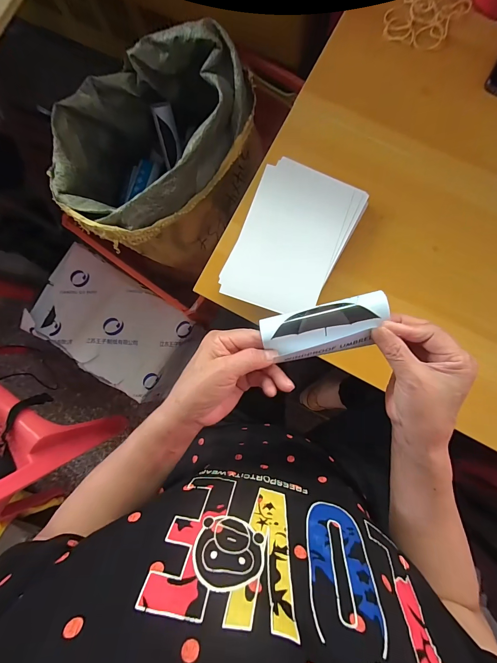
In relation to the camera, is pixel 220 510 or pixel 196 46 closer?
pixel 220 510

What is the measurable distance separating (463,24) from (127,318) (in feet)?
2.61

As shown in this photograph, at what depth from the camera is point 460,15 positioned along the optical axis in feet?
1.31

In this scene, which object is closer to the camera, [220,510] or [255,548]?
[255,548]

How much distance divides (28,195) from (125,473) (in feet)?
3.18

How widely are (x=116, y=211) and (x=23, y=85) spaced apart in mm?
657

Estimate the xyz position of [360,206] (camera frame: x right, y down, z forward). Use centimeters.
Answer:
(14.3, -16.0, 37.6)

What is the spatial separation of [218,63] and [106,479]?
0.59m

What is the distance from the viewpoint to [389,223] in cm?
39.1

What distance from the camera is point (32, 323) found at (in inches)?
30.30

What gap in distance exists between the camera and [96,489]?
29.1cm

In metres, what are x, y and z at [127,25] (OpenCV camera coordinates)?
(-0.375, -0.948, 0.914)

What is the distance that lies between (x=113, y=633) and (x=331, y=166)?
1.629 feet

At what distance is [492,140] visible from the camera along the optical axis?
0.39 m

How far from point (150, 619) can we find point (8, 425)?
68.2cm

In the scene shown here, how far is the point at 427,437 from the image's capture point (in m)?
0.26

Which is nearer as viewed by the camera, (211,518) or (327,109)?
(211,518)

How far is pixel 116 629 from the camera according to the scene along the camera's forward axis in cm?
16.0

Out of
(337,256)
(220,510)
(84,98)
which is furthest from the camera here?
(84,98)

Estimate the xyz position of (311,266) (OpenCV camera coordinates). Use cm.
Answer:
(8.0, -8.3, 37.3)

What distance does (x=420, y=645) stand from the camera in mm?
186

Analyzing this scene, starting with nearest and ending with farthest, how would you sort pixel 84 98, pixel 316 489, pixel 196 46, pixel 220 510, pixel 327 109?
pixel 220 510, pixel 316 489, pixel 327 109, pixel 196 46, pixel 84 98

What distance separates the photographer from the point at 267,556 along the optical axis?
0.683 feet
